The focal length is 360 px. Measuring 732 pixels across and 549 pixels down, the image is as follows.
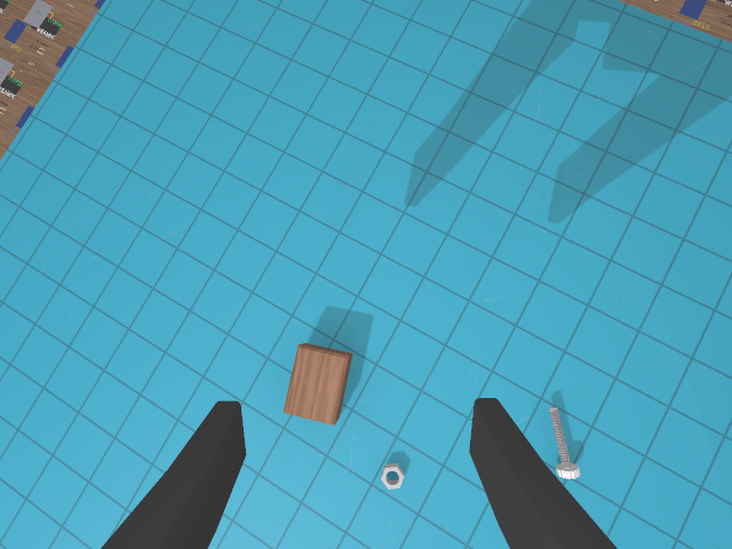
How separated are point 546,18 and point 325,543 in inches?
11.80

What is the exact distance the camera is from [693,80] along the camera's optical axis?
0.189m

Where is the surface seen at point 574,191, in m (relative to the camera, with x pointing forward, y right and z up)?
(0.187, 0.108, 0.043)

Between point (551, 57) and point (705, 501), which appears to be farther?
point (551, 57)

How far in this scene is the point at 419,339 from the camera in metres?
0.185

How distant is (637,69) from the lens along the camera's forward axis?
193 mm

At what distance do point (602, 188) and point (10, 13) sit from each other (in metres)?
2.133

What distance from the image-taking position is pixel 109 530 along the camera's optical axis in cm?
18.7

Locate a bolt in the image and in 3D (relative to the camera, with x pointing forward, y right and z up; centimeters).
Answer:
(565, 463), at (16.5, 9.1, -8.6)

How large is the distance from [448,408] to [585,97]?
179mm

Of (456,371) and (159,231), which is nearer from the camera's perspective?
(456,371)

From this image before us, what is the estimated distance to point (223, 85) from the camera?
0.215 meters

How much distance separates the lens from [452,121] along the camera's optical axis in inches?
7.82

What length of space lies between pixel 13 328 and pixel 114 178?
0.103 meters

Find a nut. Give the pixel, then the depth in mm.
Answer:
(388, 480), 175 mm

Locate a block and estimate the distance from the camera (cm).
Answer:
(318, 383), 16.9 cm

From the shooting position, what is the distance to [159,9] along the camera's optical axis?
0.227 m

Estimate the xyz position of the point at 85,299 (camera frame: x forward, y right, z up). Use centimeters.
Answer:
(20.5, -15.9, -1.4)

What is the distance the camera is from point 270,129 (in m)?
0.208
